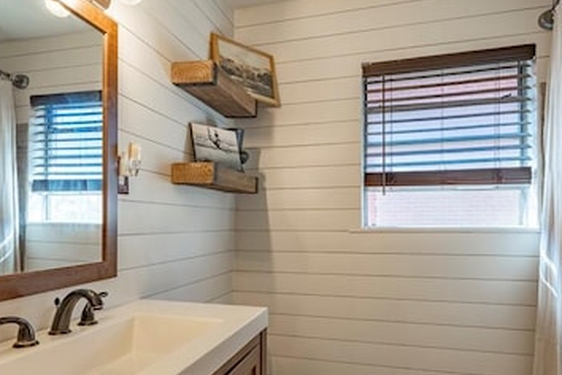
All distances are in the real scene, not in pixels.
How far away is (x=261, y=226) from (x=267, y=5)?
1.24 m

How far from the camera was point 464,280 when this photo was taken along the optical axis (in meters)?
2.20

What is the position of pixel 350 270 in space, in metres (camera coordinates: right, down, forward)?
(0.36, 0.45, 2.35)

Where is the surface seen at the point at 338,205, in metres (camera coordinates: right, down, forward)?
(0.30, 0.11, 2.39)

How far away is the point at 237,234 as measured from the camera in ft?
8.31

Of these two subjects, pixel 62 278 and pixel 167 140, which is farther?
pixel 167 140

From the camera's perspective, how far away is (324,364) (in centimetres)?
236

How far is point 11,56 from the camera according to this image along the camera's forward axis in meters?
1.15

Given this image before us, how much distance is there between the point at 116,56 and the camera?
1.52m

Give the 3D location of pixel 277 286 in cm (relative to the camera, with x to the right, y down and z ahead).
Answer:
(-3, 56, 245)

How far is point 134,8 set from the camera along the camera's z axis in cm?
165

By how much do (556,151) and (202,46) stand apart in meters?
1.64

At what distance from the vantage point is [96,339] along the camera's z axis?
46.5 inches

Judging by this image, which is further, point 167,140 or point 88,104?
point 167,140

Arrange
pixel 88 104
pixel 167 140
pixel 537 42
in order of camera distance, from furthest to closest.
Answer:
1. pixel 537 42
2. pixel 167 140
3. pixel 88 104

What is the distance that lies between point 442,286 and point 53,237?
1797 mm

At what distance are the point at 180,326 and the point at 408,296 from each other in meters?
1.35

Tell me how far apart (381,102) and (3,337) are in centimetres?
204

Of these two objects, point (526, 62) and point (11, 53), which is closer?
point (11, 53)

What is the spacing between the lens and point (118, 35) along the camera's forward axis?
154 cm

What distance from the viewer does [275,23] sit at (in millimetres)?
2555

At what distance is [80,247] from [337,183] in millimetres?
1425

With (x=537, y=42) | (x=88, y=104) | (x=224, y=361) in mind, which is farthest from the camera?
(x=537, y=42)
